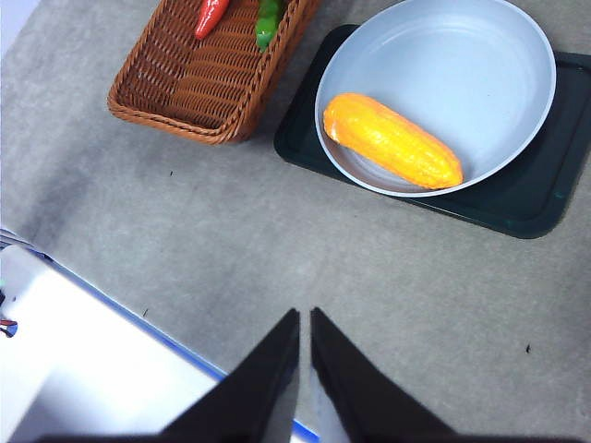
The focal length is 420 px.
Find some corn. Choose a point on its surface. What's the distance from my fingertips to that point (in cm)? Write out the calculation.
Where the fingertips would meet: pixel (306, 320), depth ~ 12.3 cm
Corn: pixel (360, 124), depth ~ 34.5 cm
Forward = object depth - fingertip depth = 34.5 - 12.3 = 22.2 cm
Right of the fingertips ~ 4.7 cm
Down from the fingertips ~ -10.9 cm
Distance = sqrt(forward**2 + right**2 + down**2) = sqrt(22.2**2 + 4.7**2 + (-10.9)**2) = 25.2 cm
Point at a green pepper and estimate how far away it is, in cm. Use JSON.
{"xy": [265, 36], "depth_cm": 43.2}
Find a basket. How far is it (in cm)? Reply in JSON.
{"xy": [201, 91], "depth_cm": 48.4}
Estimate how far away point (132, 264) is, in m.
0.46
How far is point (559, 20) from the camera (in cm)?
36.3
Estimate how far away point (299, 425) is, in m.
0.33
